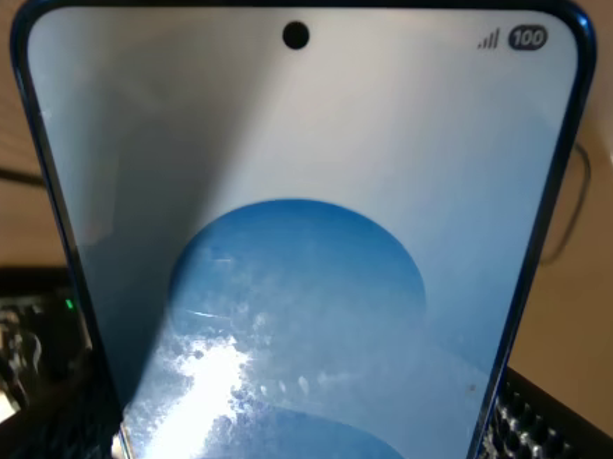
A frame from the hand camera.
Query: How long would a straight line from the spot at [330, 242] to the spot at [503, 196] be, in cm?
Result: 2.7
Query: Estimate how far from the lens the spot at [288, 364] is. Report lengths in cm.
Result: 8.2
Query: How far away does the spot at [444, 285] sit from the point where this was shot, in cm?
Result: 7.5
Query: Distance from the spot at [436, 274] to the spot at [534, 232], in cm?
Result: 1.6
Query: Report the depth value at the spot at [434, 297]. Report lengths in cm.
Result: 7.6
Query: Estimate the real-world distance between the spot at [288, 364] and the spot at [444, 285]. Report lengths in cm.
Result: 3.1
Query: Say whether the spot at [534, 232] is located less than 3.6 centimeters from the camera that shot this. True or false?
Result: false
